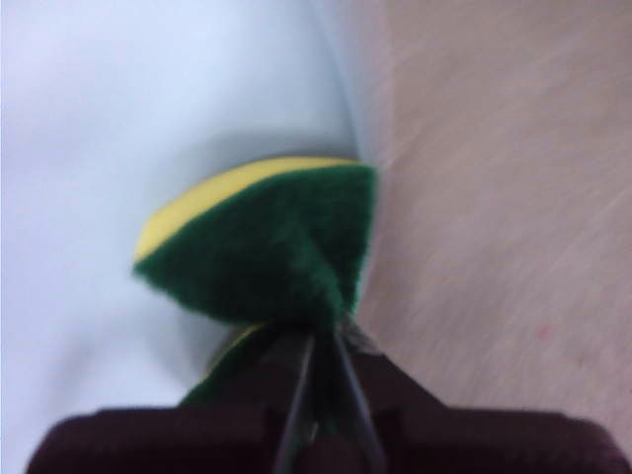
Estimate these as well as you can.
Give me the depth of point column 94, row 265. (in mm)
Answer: Roughly 213 mm
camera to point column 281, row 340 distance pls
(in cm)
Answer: Roughly 10.9 cm
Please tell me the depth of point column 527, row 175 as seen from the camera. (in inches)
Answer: Roughly 12.8 in
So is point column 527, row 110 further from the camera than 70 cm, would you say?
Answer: No
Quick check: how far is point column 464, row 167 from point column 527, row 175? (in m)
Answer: Roughly 0.055 m
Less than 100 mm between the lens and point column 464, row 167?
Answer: No
